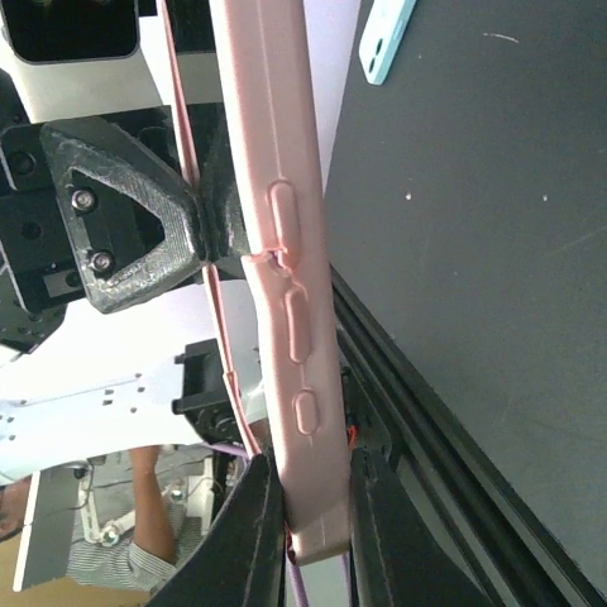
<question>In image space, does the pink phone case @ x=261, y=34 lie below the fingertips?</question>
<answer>No</answer>
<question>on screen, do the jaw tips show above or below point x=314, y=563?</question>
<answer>Above</answer>
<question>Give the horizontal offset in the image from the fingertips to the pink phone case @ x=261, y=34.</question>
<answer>Left 0.008 m</answer>
